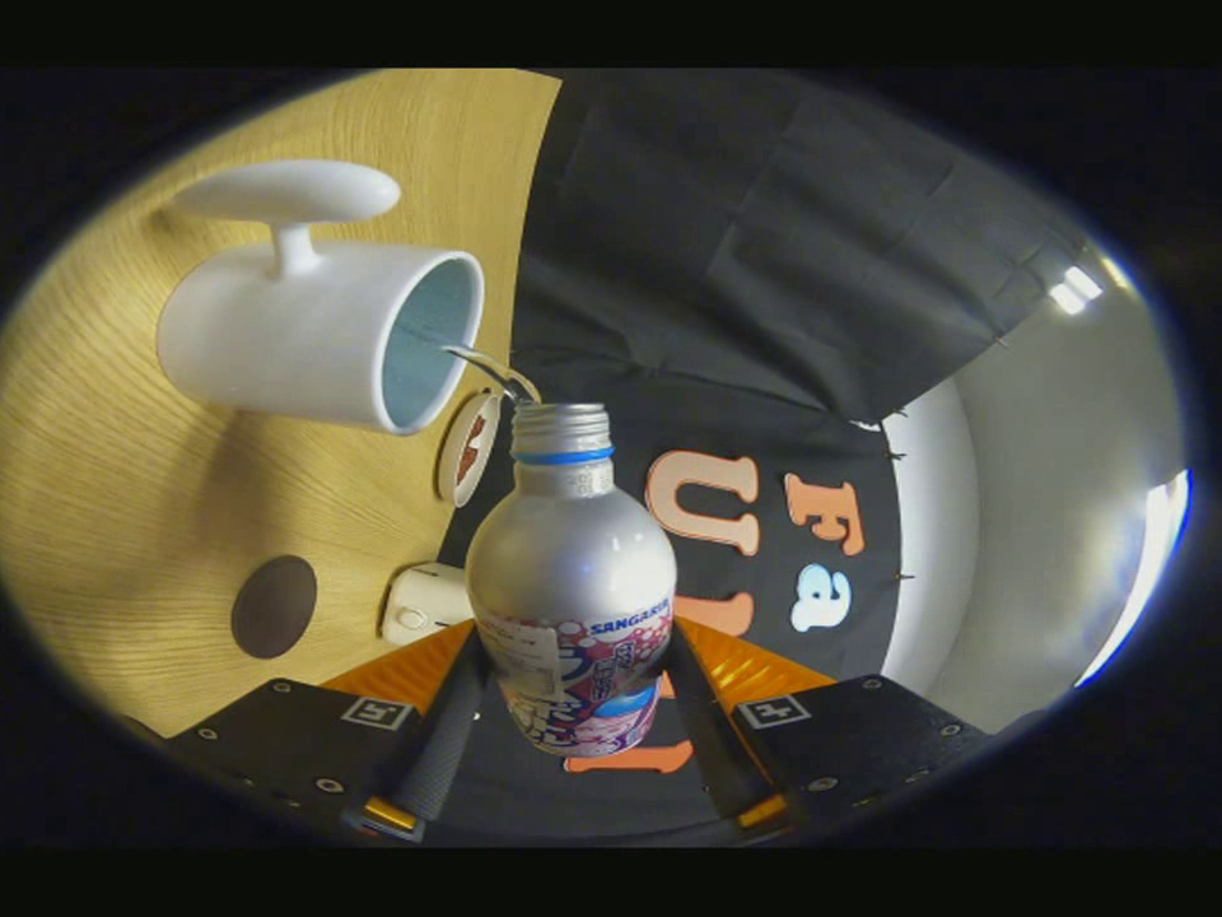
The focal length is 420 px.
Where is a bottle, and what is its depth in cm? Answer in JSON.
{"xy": [569, 562], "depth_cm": 10.3}
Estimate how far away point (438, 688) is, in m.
0.096
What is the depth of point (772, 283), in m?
0.690
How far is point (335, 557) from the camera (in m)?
0.306
